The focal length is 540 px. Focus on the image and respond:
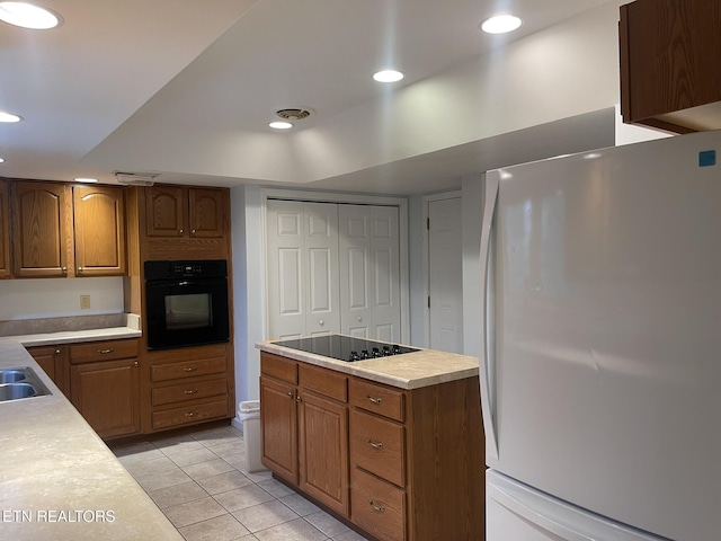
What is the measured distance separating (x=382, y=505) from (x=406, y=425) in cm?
45

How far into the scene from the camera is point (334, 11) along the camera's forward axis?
202cm

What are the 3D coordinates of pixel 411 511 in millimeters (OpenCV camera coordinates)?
(223, 1048, 2369)

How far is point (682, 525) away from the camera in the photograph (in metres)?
1.14

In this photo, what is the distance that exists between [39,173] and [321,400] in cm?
263

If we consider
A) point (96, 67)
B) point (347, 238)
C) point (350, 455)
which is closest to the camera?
point (96, 67)

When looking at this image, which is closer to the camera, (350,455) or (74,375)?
(350,455)

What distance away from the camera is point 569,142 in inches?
109

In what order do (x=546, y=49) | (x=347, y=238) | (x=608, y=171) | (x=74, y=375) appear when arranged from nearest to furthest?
(x=608, y=171) < (x=546, y=49) < (x=74, y=375) < (x=347, y=238)

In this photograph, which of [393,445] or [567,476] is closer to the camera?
[567,476]

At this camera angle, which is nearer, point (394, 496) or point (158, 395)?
point (394, 496)

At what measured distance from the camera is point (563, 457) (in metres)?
1.36

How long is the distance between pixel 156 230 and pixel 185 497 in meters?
2.06

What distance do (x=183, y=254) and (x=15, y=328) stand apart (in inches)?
56.0

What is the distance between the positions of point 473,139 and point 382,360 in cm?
121

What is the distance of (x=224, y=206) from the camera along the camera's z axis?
4.62 metres

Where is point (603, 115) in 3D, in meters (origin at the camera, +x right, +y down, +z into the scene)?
(0.99, -0.63, 2.22)

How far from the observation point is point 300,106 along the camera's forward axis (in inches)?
128

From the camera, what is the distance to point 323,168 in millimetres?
3992

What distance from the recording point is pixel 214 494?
3352mm

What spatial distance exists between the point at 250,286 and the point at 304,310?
0.56m

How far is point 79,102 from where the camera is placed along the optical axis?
6.78 feet

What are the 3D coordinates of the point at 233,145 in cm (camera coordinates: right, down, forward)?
(-93, -91, 397)
